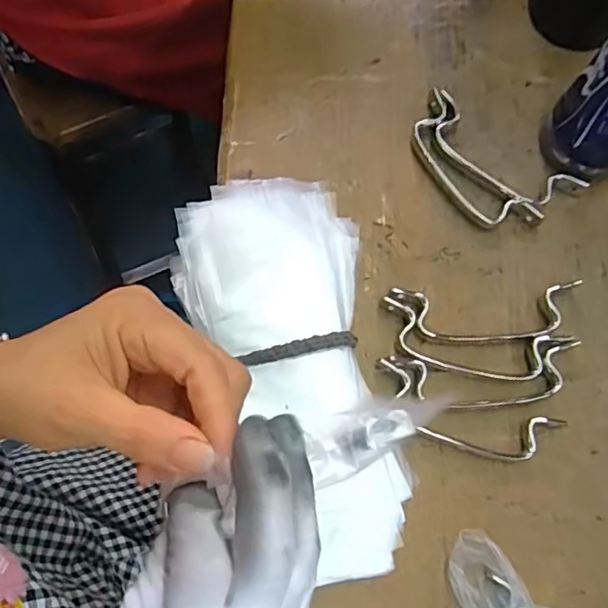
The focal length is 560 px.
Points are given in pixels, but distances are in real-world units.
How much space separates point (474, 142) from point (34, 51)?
17.35 inches

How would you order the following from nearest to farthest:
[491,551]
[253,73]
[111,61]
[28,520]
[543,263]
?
[28,520]
[491,551]
[543,263]
[253,73]
[111,61]

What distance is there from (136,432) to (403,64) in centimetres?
40.4

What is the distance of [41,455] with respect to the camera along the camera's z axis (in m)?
0.422

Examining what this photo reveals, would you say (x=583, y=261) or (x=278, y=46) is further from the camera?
(x=278, y=46)

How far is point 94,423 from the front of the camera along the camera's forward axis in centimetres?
19.8

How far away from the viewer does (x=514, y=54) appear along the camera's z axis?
0.501 m

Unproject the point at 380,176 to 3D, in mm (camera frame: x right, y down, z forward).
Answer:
(56, -92, 461)

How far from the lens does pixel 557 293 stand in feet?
1.385

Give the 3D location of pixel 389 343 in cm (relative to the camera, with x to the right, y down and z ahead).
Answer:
(5.9, 3.1, 40.8)

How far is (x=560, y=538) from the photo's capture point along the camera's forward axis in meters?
0.364

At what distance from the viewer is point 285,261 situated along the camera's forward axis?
0.400 meters

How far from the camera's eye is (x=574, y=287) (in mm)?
423

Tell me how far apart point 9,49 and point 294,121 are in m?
0.338

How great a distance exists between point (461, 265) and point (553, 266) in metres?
0.066

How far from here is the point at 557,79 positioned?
1.623 ft

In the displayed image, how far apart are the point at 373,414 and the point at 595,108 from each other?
277mm

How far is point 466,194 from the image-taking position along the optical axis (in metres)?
0.455

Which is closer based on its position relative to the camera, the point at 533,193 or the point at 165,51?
the point at 533,193

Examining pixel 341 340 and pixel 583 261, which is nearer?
pixel 341 340

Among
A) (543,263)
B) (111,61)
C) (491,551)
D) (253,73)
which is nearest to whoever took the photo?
(491,551)

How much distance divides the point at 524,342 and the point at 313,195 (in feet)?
0.596

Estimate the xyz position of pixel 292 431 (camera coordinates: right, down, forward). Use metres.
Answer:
(-0.005, 0.051, 0.218)
